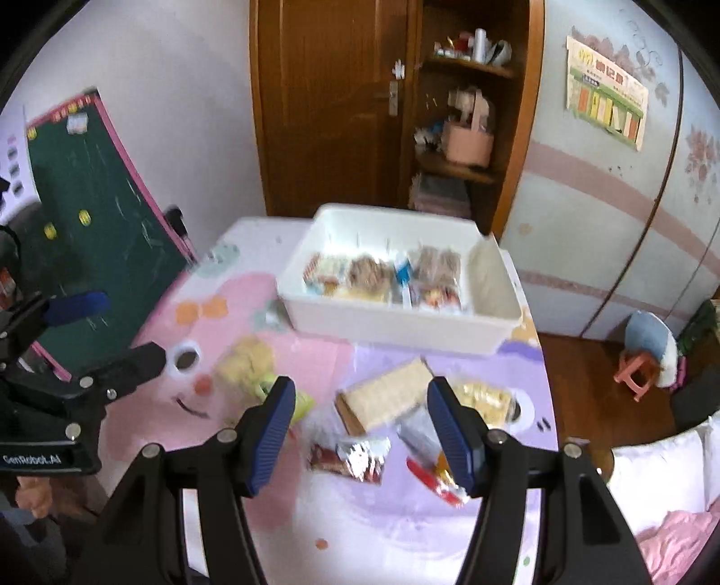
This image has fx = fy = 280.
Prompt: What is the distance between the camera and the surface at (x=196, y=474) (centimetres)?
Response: Close to 6.1 centimetres.

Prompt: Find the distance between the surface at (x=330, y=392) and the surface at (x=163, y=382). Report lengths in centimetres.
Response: Roughly 25.4 centimetres in a straight line.

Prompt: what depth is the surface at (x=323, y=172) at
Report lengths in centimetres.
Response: Close to 148.9 centimetres.

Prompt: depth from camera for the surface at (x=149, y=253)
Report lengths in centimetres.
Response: Close to 56.6 centimetres.

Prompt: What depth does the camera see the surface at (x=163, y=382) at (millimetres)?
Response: I'd estimate 321 millimetres.

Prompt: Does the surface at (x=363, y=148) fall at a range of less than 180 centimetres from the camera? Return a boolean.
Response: True

